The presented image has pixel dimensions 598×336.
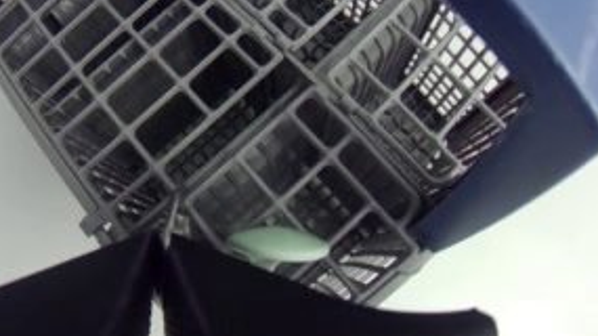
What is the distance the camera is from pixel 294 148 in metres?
0.137

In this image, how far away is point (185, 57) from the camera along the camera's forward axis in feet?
0.475

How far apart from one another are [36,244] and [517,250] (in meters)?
0.271

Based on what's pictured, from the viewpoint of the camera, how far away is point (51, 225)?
24.3 cm

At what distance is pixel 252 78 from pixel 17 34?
85 mm

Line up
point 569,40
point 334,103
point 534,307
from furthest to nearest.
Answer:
point 534,307 → point 334,103 → point 569,40

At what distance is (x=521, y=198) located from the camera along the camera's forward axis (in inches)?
2.67

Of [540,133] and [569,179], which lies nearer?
[540,133]

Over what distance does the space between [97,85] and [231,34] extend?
0.045m

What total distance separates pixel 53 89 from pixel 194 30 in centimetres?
4.8

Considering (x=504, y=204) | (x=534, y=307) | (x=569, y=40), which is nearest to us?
(x=569, y=40)

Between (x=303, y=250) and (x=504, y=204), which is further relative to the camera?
(x=303, y=250)

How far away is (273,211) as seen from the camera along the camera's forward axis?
0.129m

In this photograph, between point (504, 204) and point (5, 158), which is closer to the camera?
point (504, 204)

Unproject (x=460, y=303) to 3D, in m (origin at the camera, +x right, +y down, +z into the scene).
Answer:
(0.090, 0.072, 0.241)

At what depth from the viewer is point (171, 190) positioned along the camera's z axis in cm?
12.7

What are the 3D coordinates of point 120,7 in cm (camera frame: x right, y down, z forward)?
(-5.8, -5.4, 14.5)

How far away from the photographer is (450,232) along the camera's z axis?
0.106 metres

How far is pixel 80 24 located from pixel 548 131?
0.458ft

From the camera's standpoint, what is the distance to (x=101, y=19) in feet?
0.466

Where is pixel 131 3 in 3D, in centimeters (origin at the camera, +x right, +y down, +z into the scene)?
(-5.5, -5.6, 14.7)

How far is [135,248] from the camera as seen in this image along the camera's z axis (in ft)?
0.271

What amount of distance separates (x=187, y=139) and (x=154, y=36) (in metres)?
0.037
